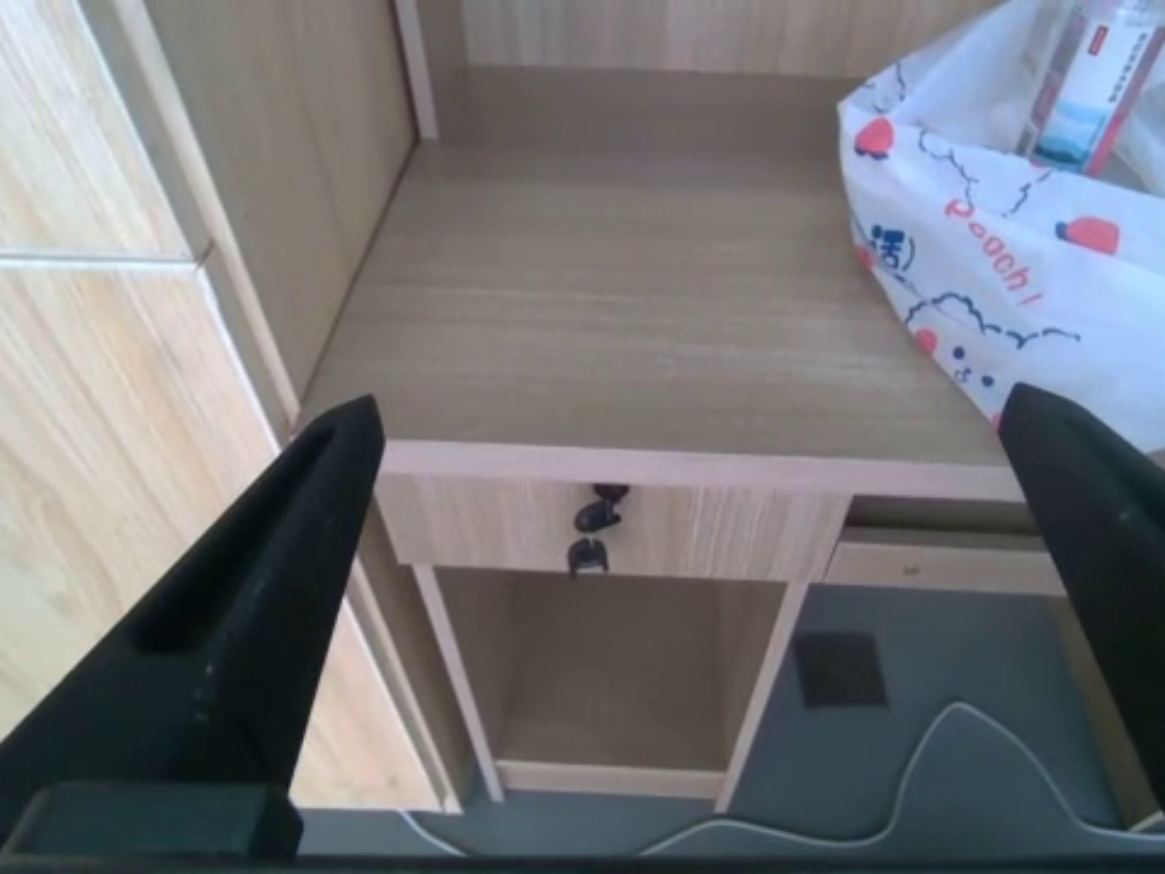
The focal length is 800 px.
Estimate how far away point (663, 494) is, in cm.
46.7
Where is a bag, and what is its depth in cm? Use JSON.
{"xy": [1081, 287], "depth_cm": 39.7}
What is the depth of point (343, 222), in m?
0.49
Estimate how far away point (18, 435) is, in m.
0.44
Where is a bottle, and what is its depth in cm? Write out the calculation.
Position in the image: (1117, 61)
Edge pixels: (1052, 59), (1137, 94)
Size in pixels = √((1137 - 1052)² + (94 - 59)²) = 92 px
Real size ≈ 5.4 cm
Depth = focal length × real size / size in pixels = 800 × 5.4 / 92 = 47.0 cm
